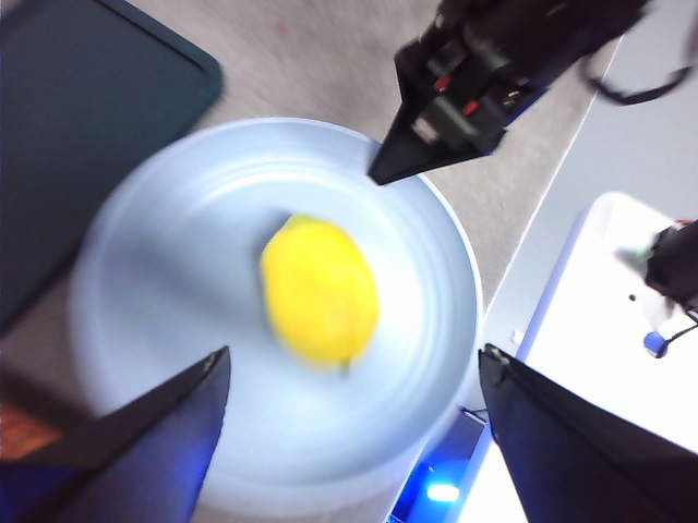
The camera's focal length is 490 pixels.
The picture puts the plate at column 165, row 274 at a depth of 290 millimetres.
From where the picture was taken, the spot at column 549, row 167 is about 404 millimetres away.
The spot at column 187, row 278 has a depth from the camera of 295 millimetres.
